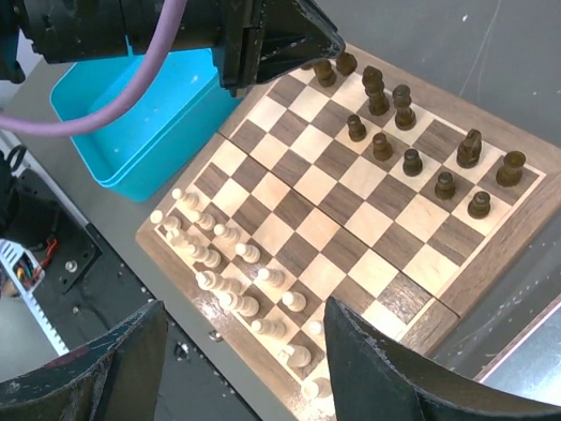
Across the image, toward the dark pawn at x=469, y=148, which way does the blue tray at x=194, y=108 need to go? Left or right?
right
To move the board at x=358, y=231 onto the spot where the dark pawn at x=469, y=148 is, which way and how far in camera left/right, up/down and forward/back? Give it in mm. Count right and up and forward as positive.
[69, 58, -51]
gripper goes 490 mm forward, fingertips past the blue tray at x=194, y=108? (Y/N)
Y
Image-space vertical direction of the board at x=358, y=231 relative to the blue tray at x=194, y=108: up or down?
down
